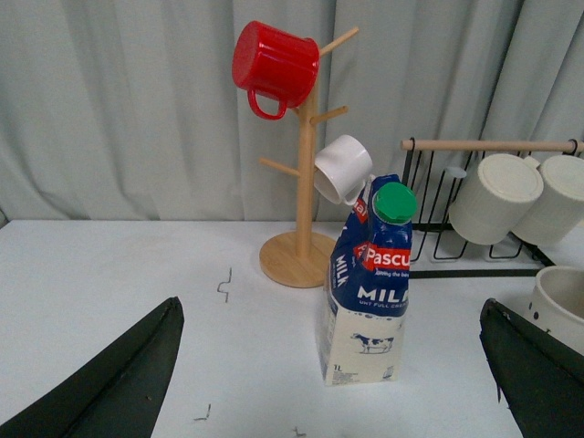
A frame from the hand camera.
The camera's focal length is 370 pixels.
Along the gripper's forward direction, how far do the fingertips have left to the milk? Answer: 140 mm.
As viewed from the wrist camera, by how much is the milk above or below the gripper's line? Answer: 126 mm down.
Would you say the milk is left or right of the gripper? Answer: Right.
